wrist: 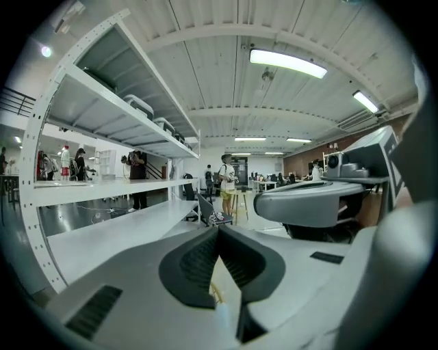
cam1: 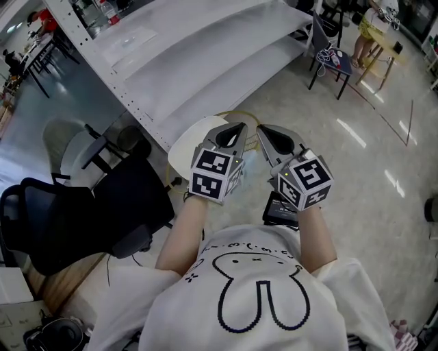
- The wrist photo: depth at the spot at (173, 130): 1.1 m
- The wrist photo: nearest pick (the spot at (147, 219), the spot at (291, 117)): the spot at (147, 219)
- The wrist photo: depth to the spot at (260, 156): 5.8 m
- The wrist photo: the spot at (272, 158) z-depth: 5.8 m
